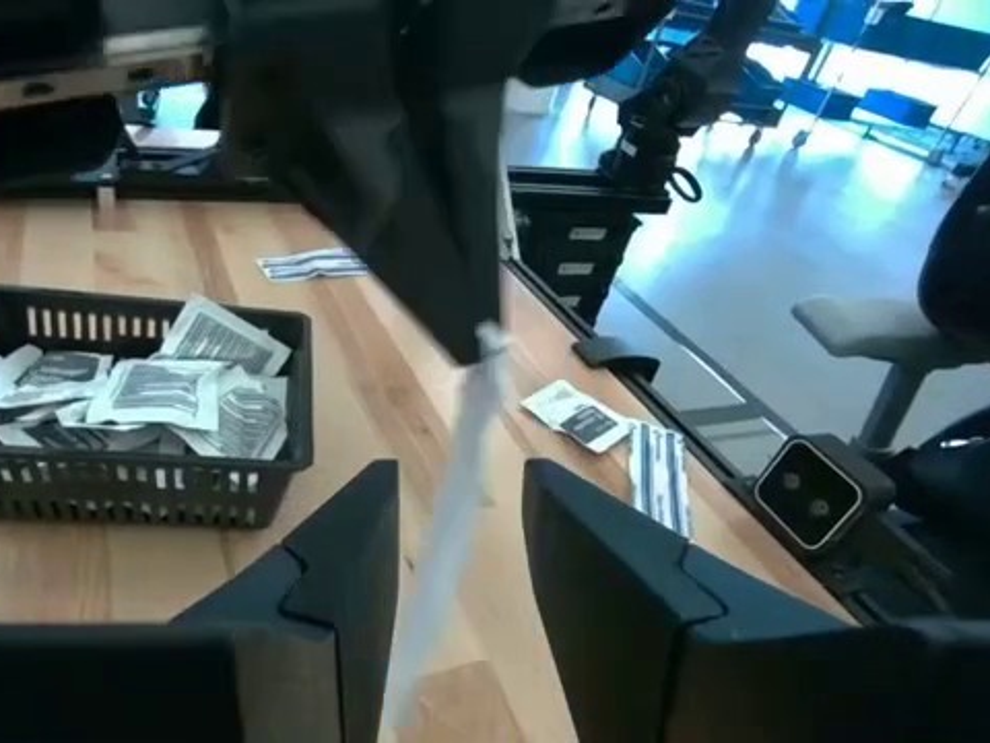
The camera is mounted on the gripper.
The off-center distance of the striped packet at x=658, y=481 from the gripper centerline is 13.1 centimeters right.
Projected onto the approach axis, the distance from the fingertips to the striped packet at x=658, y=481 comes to 23.5 centimeters.
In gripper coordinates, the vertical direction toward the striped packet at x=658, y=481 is down.
